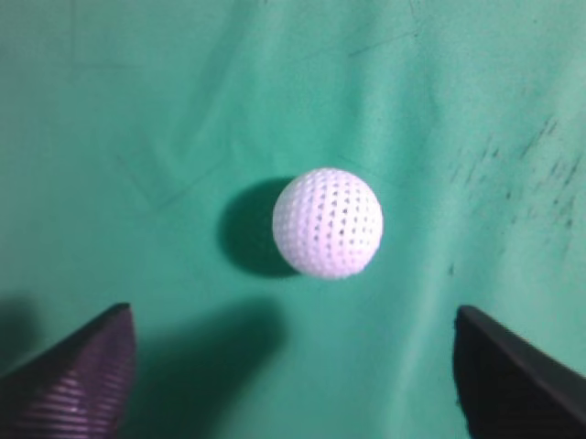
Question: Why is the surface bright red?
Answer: The surface is actually green, not red.

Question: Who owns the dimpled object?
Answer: Can't tell from the photo.

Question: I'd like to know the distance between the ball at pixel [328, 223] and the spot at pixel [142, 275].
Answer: 9.4 cm

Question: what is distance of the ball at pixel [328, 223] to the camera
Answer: The ball at pixel [328, 223] sits about 14.5 cm away.

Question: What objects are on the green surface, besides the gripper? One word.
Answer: Ball

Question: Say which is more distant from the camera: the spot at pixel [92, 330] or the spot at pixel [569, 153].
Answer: The spot at pixel [569, 153], by depth.

